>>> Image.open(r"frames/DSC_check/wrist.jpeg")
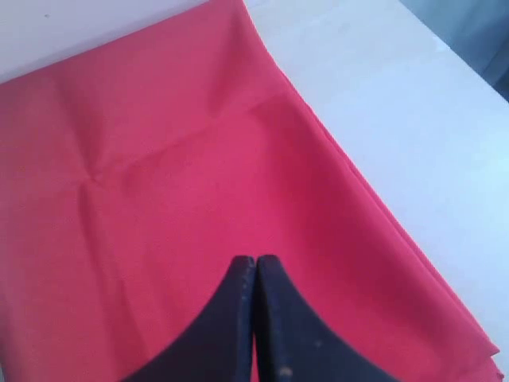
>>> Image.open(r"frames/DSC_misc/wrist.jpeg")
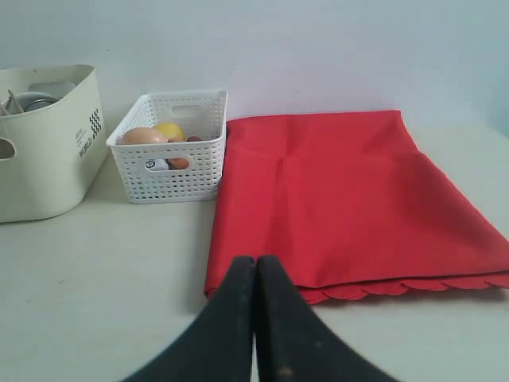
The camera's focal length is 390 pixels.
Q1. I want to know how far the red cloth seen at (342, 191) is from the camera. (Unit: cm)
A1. 51.7

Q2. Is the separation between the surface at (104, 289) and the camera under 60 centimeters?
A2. yes

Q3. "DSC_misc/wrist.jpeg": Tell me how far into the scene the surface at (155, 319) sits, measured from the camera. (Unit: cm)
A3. 35.8

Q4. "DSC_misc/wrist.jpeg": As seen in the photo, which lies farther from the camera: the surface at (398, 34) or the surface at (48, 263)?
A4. surface at (398, 34)

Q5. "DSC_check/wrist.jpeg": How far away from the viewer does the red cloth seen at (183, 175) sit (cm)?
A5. 33.6

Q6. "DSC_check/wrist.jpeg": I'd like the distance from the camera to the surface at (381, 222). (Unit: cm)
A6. 29.4

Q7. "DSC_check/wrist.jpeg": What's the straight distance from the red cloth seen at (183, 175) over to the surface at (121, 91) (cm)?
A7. 10.0

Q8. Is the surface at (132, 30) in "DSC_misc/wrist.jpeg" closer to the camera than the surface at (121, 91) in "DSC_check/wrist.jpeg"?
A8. no

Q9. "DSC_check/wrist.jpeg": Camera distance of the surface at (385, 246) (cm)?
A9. 28.8

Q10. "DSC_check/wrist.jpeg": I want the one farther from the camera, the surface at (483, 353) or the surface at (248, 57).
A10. surface at (248, 57)

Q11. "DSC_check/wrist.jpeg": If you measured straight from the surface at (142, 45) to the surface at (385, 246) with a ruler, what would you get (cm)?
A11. 27.7

